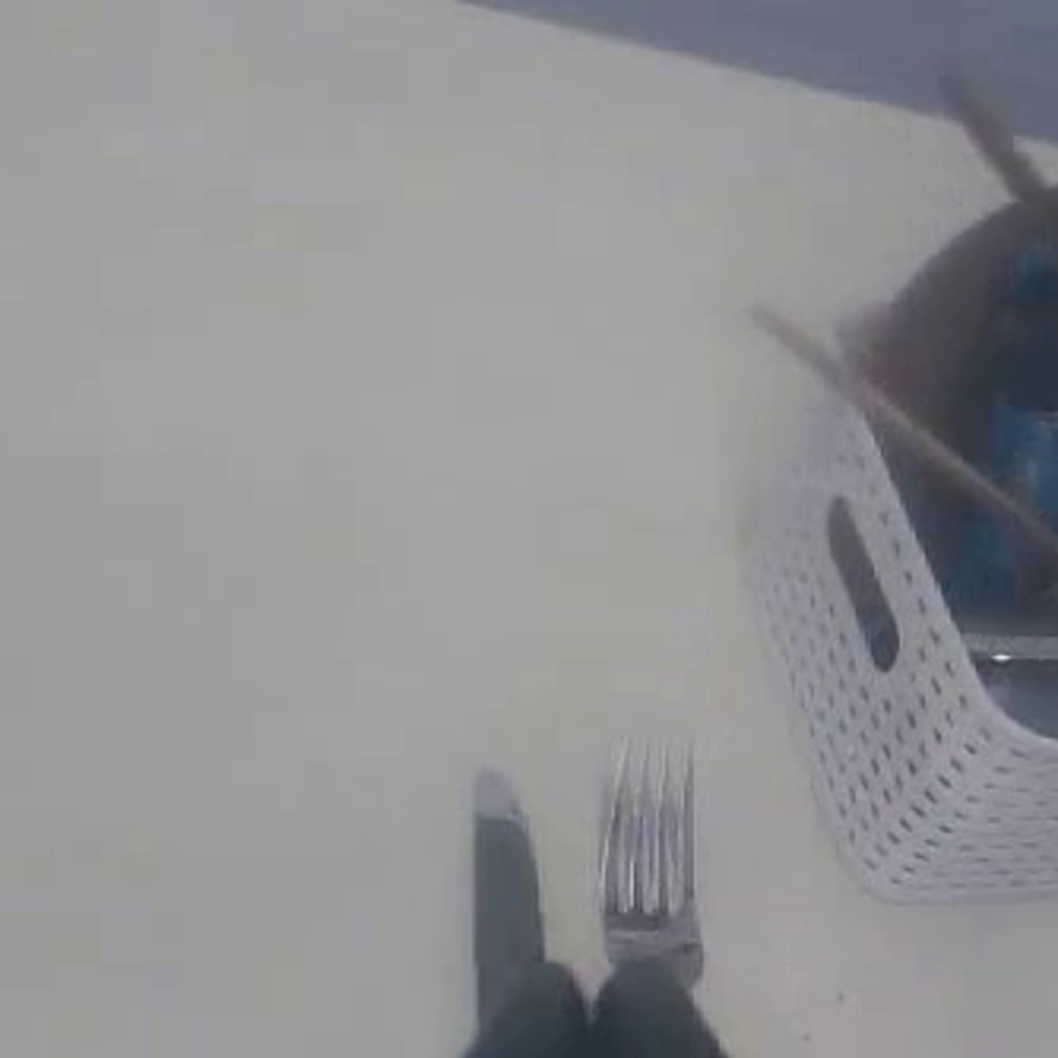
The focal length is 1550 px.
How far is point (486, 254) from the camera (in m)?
0.540
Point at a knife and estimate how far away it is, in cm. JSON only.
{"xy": [505, 869], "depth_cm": 39.6}
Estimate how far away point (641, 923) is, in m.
0.399
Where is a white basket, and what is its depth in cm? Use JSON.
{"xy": [948, 799], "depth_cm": 36.9}
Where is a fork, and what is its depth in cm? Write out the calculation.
Position in the image: (647, 894)
Opposite edges: (601, 869), (693, 864)
Size in pixels = sqrt((693 - 601)^2 + (869 - 864)^2) = 92 px
Real size ≈ 2.6 cm
Depth = focal length * real size / size in pixels = 1550 * 2.6 / 92 = 43.8 cm
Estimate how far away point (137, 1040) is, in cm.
34.4
